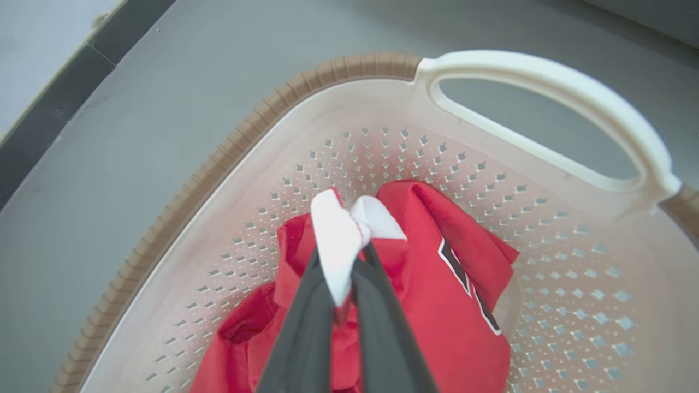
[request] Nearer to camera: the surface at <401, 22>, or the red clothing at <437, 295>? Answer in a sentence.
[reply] Of the surface at <401, 22> and the red clothing at <437, 295>, the lower depth value goes to the red clothing at <437, 295>.
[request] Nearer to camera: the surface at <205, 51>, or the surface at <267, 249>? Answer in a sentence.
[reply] Of the surface at <205, 51> and the surface at <267, 249>, the lower depth value goes to the surface at <267, 249>.
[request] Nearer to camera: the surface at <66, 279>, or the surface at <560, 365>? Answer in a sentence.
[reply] Of the surface at <66, 279> and the surface at <560, 365>, the lower depth value goes to the surface at <560, 365>.
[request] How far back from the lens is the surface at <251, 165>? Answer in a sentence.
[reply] As far as I can tell, the surface at <251, 165> is 16.5 cm from the camera.
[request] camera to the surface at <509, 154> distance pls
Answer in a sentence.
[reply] The surface at <509, 154> has a depth from the camera of 14.4 cm.
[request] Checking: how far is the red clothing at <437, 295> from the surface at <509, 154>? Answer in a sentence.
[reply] The real-world distance between the red clothing at <437, 295> and the surface at <509, 154> is approximately 9.0 cm.
